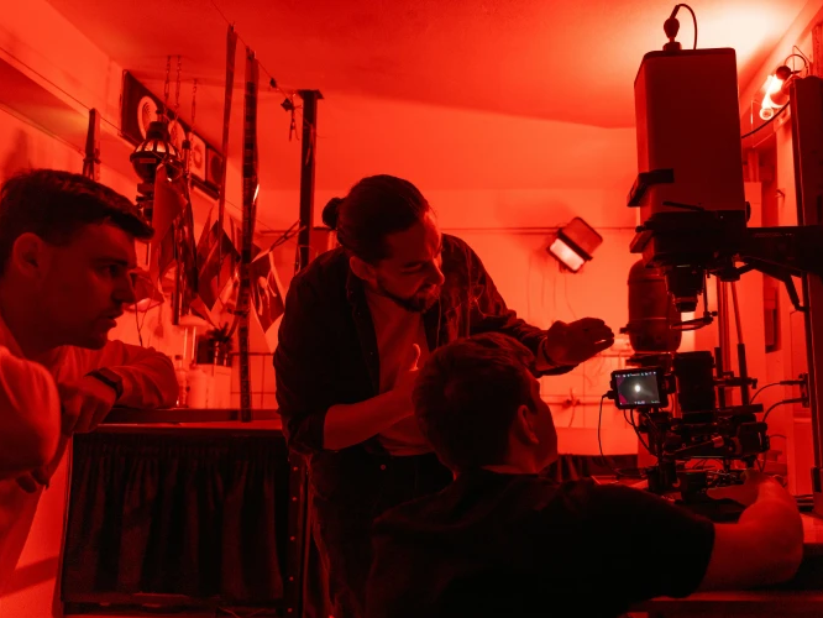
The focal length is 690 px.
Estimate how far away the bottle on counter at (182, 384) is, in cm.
284.8
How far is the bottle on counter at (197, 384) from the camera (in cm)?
294.1
